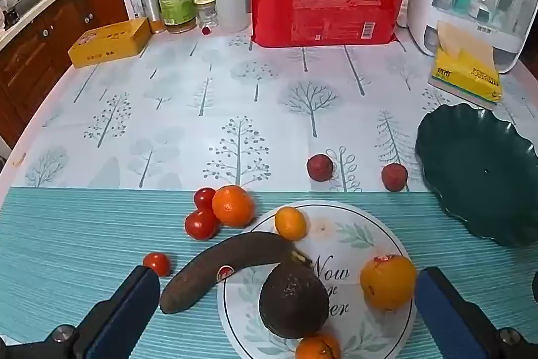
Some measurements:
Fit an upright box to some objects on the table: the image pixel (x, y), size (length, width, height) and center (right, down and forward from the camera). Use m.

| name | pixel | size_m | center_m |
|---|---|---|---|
| red tomato | [201, 225] | [0.032, 0.026, 0.026] | [-0.068, 0.051, 0.313] |

